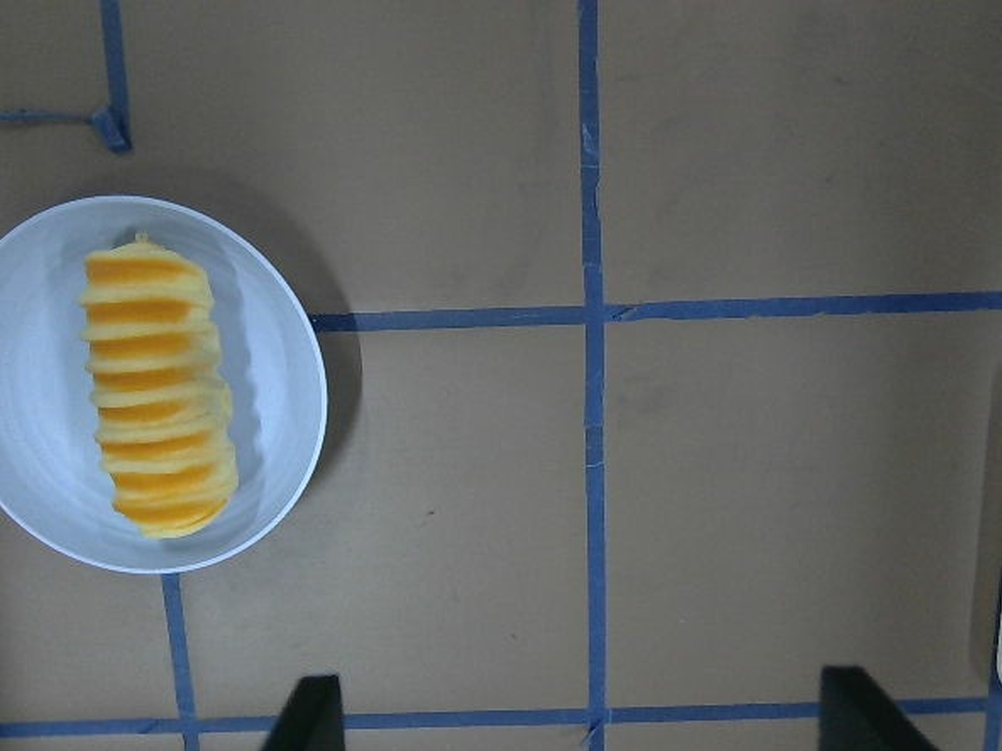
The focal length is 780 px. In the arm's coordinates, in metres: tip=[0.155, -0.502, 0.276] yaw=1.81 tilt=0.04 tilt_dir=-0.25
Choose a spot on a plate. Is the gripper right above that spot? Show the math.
Plate: at (34, 415)
Going straight down, the gripper lands at: (550, 446)
Offset right in the picture ≈ -0.286 m
Offset up in the picture ≈ 0.021 m
Picture right, in the arm's axes = (cos(yaw), sin(yaw)) = (cos(1.81), sin(1.81)) = (-0.237, 0.972)
Picture up, in the arm's axes = (-sin(yaw), cos(yaw)) = (-0.972, -0.237)
Move = offset right · picture right + offset up · picture up = -0.286 · (-0.237, 0.972) + 0.021 · (-0.972, -0.237) = (0.047, -0.283) m
Target = tip + move = (0.155, -0.502) + (0.047, -0.283) = (0.202, -0.785) m
Length of the move = √(0.047² + (-0.283)²) = 0.287 m
Lined up (within 0.02 m)? 0.287 ≥ 0.02, so no
